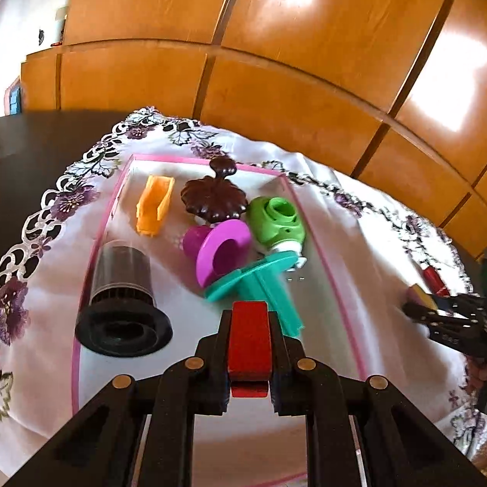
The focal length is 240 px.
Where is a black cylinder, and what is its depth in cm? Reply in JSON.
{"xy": [121, 298], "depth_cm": 11.1}
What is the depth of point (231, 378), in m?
0.077
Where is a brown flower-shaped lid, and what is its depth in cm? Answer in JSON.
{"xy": [213, 194], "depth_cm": 20.4}
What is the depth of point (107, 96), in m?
0.368
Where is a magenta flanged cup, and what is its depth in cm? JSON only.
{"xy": [219, 248], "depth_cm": 17.6}
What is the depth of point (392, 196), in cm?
52.7
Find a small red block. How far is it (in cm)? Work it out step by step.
Position in the image: (249, 340)
Edges: (227, 348), (272, 350)
Size in pixels = sqrt((272 - 227)^2 + (350 - 348)^2) = 45 px
Physical size ≈ 1.6 cm
Distance from the camera = focal length * physical size / size in pixels = 240 * 1.6 / 45 = 8.5 cm
